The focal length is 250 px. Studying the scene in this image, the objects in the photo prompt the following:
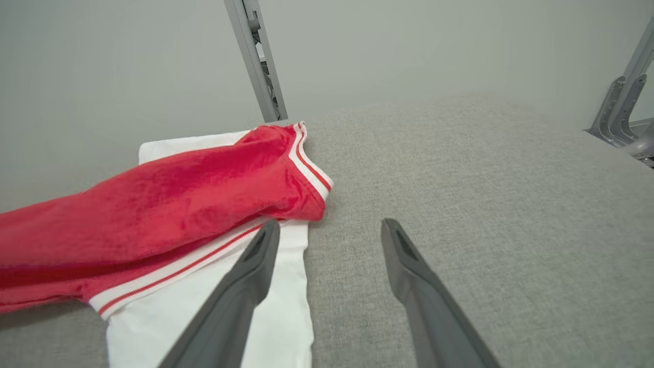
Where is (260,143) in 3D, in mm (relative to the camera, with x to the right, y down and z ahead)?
(-64, -39, 251)

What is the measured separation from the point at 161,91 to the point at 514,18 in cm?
83.8

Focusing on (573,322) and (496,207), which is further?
(496,207)

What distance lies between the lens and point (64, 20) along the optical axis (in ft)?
1.609

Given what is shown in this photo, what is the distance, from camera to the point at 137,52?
546mm

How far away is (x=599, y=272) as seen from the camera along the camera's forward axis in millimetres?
141

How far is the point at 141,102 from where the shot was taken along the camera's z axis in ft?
2.001

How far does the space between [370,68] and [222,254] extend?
571mm

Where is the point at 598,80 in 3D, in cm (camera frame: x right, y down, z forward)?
(75.0, -28.1, 65.7)

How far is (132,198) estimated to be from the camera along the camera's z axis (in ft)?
0.645

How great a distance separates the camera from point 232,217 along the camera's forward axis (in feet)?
0.622

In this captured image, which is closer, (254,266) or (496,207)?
(254,266)

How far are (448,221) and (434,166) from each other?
68mm

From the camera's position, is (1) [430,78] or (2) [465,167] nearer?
(2) [465,167]

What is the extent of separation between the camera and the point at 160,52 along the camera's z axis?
55.2 centimetres

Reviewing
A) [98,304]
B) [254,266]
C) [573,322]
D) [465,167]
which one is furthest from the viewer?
[465,167]

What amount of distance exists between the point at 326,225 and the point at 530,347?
0.450ft

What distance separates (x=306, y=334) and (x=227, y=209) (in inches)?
4.07

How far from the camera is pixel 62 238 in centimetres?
17.1

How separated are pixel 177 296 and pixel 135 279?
1.49 inches

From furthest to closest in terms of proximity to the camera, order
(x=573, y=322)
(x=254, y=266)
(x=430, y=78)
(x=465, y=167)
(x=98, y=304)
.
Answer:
(x=430, y=78) > (x=465, y=167) > (x=98, y=304) > (x=573, y=322) > (x=254, y=266)

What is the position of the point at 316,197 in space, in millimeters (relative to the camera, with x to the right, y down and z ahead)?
(-7, 11, 193)

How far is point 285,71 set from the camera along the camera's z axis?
607 millimetres
